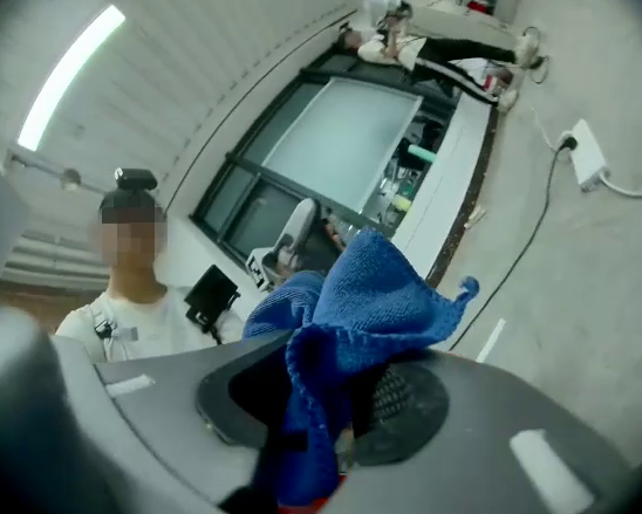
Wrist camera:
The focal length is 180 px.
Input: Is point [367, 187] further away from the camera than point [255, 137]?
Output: No.
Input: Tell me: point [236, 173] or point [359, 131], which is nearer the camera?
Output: Point [359, 131].
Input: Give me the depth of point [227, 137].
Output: 1.75 meters.
